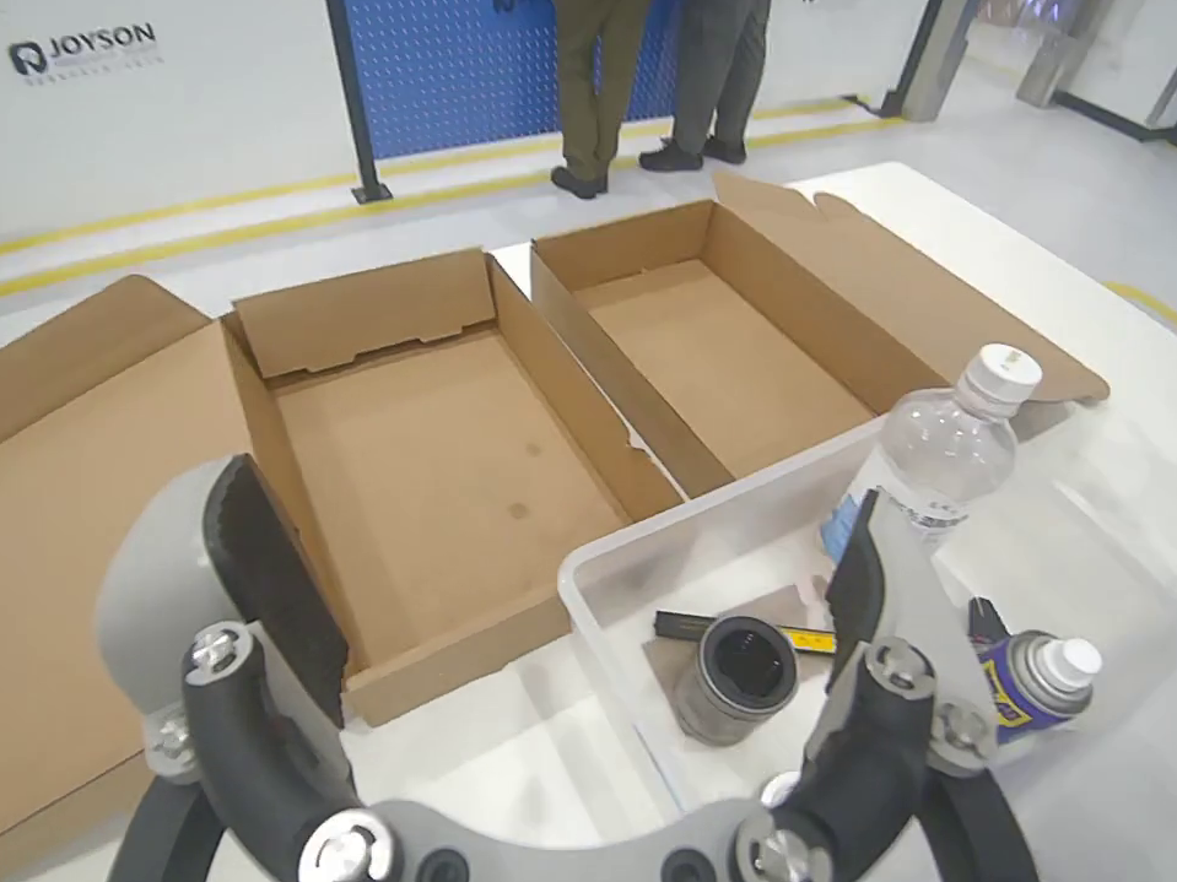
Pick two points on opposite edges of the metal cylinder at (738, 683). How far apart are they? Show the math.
Actual span ≈ 4.6 cm
Edges: (694, 659), (781, 708)
Span in pixels = sqrt((781 - 694)^2 + (708 - 659)^2) = 100 px
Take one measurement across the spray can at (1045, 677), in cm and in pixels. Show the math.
Actual span ≈ 4.3 cm
Edges: (1035, 631), (1056, 724)
Span in pixels = sqrt((1056 - 1035)^2 + (724 - 631)^2) = 95 px
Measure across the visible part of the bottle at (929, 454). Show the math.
Actual span ≈ 6.0 cm
Edges: (889, 413), (972, 499)
Span in pixels = sqrt((972 - 889)^2 + (499 - 413)^2) = 120 px
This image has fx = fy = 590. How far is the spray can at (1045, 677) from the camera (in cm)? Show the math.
Distance = focal length * actual span / span in pixels = 590 * 4.3 / 95 = 26.7 cm
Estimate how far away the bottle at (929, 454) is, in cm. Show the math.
Distance = focal length * actual span / span in pixels = 590 * 6.0 / 120 = 29.5 cm
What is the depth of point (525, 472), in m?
0.442
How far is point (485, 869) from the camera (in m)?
0.060
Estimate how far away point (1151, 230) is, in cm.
247.3
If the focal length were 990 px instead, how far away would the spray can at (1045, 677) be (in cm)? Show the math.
Distance = focal length * actual span / span in pixels = 990 * 4.3 / 95 = 44.8 cm
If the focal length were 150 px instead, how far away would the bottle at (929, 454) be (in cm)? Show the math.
Distance = focal length * actual span / span in pixels = 150 * 6.0 / 120 = 7.5 cm
